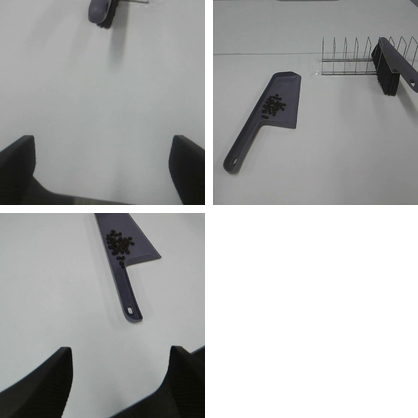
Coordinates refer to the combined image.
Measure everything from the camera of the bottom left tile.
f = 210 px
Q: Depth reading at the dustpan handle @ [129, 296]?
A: About 0.418 meters
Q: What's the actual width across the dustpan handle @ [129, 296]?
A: About 0.030 meters
